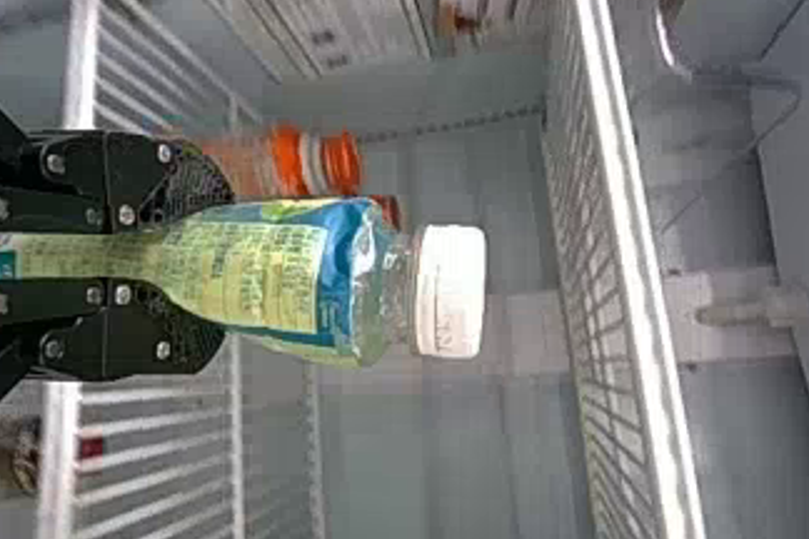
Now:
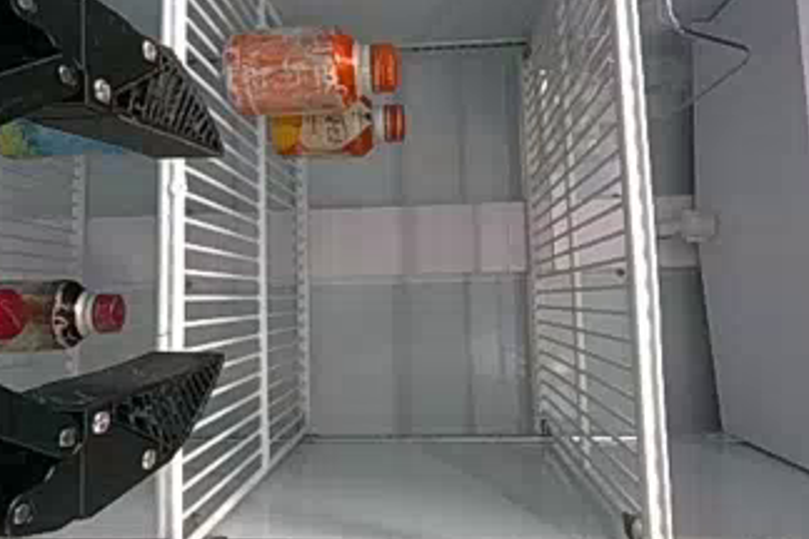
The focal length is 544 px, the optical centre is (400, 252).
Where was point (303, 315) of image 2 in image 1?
[314, 435]
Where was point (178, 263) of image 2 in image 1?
[68, 428]
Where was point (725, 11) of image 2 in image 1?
[776, 44]
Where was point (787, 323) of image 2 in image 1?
out of view
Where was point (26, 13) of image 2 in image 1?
on the gripper
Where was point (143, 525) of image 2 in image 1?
out of view
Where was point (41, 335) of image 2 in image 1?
[7, 484]
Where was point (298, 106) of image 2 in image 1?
hidden
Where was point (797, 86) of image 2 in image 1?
out of view
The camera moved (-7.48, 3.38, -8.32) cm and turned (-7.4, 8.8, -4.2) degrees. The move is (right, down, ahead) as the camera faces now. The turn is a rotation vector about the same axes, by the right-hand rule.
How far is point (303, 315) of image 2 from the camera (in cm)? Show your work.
Same point in image 1: (314, 435)
Lens distortion: small
Corrected for the turn = (314, 435) rotated by (7.4, -8.8, 4.2) degrees = (219, 355)
Disparity in x = 219 - 303 = -84 px
Pixels from centre = 219 - 400 = -181 px
Depth = (focal length * move right - pixels from centre * move ahead) / disparity = (544 * (-7.48) - (-181) * (-8.32)) / (-84) = (-4069.12 - 1505.92) / (-84) = -5575.04 / (-84) = 66.4 cm
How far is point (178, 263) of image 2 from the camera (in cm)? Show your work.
Same point in image 1: (68, 428)
Lens distortion: small
Corrected for the turn = (68, 428) rotated by (7.4, -8.8, 4.2) degrees = (-57, 339)
Disparity in x = -57 - 178 = -235 px
Pixels from centre = -57 - 400 = -457 px
Depth = (focal length * move right - pixels from centre * move ahead) / disparity = (544 * (-7.48) - (-457) * (-8.32)) / (-235) = (-4069.12 - 3802.24) / (-235) = -7871.36 / (-235) = 33.5 cm
